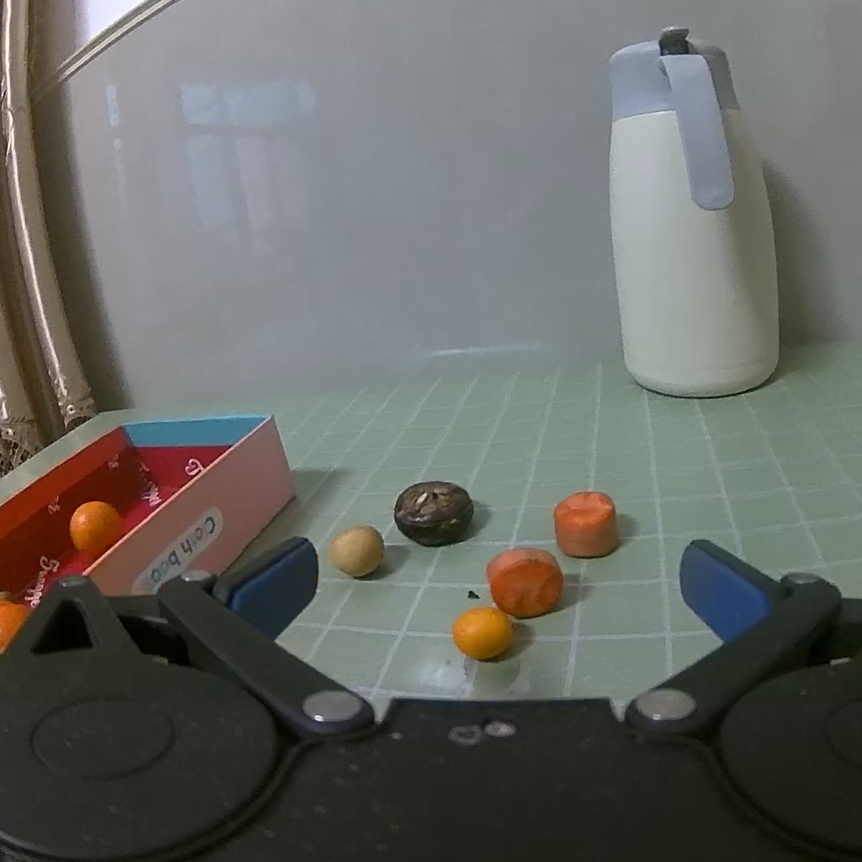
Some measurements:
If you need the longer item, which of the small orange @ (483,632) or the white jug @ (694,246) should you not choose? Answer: the small orange
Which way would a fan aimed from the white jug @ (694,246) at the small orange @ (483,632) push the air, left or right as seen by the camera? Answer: left
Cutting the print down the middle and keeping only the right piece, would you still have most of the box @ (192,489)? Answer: no
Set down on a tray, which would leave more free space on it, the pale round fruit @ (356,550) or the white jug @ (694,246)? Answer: the pale round fruit
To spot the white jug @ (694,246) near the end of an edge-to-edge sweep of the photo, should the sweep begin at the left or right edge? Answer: left
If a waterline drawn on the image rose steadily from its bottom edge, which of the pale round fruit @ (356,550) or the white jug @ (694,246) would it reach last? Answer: the white jug
